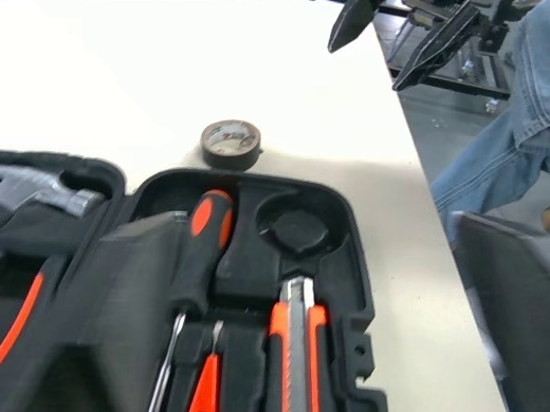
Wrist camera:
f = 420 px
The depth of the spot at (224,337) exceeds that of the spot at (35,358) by 0.14 m.
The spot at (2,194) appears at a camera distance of 0.26 m.
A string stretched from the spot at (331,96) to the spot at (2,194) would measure 0.31 m.
